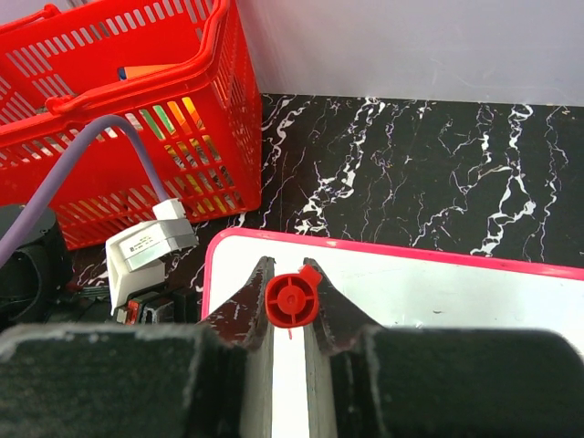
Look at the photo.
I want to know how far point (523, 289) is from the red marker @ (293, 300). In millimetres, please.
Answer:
~150 mm.
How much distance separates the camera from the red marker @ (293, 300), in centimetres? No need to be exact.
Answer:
~9 cm.
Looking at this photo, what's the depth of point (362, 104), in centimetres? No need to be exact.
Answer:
~59 cm.
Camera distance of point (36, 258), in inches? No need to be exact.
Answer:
~9 in.
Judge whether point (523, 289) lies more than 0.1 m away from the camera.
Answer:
Yes.
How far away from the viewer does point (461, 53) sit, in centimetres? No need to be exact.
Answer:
~48 cm.
